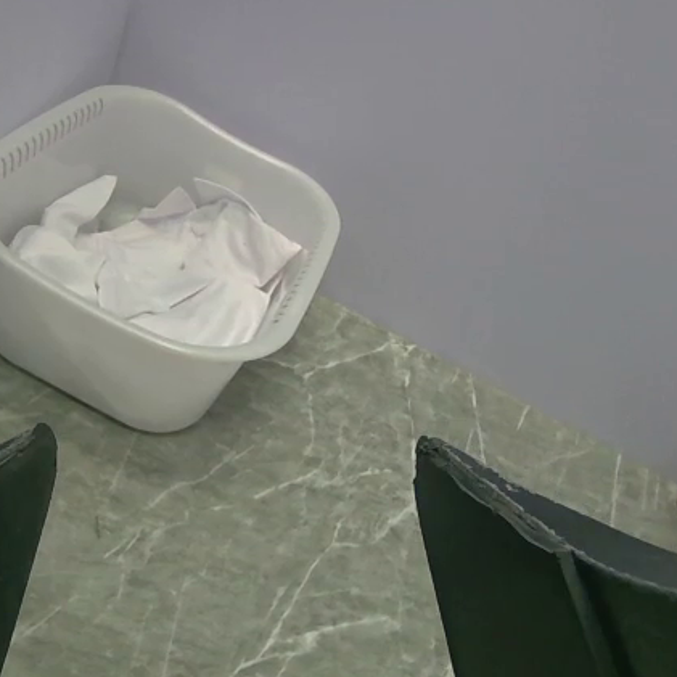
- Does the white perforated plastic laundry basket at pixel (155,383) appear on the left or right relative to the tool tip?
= left
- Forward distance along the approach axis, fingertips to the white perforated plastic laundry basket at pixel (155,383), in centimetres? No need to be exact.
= 23
